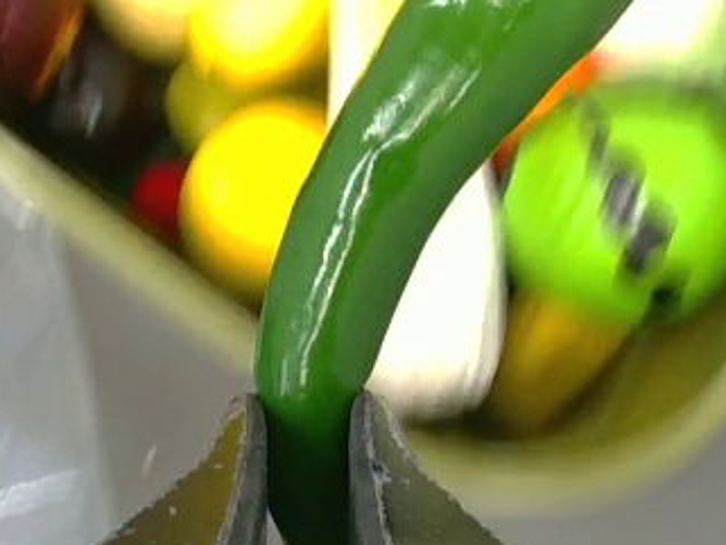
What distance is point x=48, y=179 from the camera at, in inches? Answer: 10.3 inches.
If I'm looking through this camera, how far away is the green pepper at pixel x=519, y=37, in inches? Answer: 4.6 inches.
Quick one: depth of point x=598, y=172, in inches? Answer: 10.4 inches.
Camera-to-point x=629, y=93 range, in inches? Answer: 11.0 inches.
